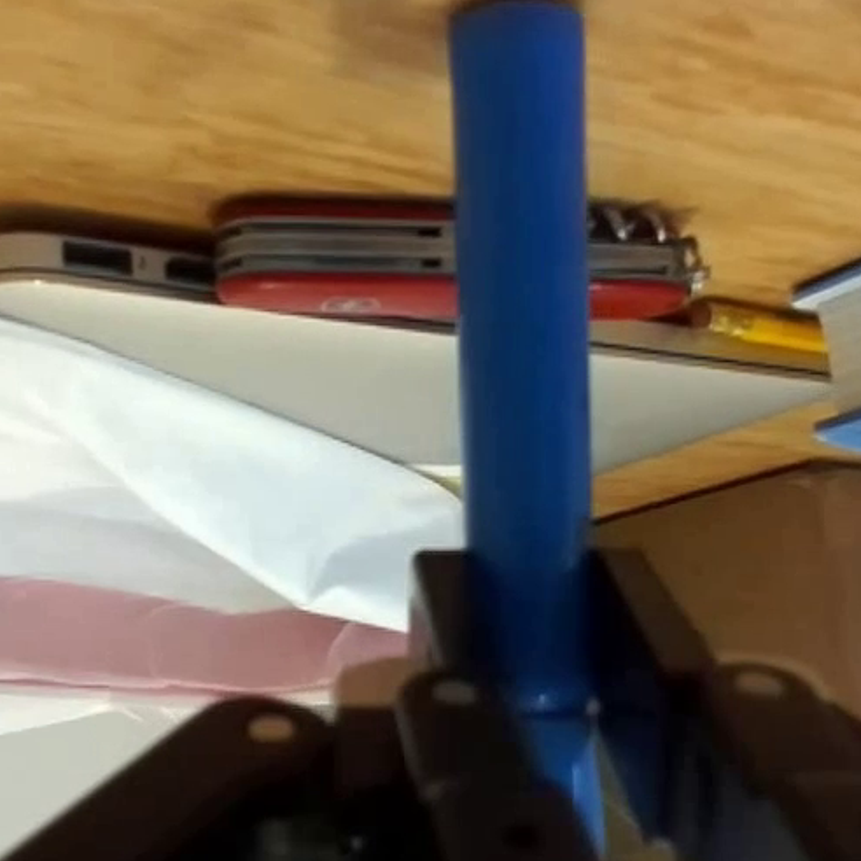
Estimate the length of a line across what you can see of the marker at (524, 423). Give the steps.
True span ≈ 1.6 cm
Endpoints: (462, 425), (590, 421)
Apparent span = sqrt((590 - 462)^2 + (425 - 421)^2) = 128 px
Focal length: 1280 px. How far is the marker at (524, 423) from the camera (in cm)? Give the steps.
Depth = focal length * true span / apparent span = 1280 * 1.6 / 128 = 16.0 cm
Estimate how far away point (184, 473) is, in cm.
27.9
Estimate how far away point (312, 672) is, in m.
0.34
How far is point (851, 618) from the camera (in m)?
0.44
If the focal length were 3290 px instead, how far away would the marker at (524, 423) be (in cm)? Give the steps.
Depth = focal length * true span / apparent span = 3290 * 1.6 / 128 = 41.1 cm
